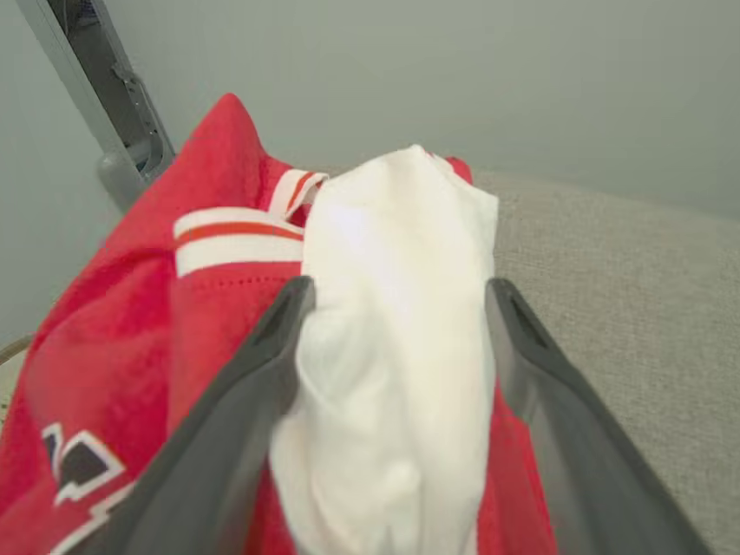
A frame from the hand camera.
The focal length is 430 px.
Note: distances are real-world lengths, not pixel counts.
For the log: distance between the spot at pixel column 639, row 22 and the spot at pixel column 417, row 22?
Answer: 22.6 cm.
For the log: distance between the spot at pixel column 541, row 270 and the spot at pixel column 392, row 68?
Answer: 39.5 cm.
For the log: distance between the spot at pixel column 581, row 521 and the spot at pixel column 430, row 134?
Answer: 55.5 cm.
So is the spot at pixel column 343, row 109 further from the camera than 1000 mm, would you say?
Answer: No.
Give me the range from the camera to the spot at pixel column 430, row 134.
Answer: 56.2 cm.
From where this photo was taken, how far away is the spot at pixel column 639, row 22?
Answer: 39.0 cm.
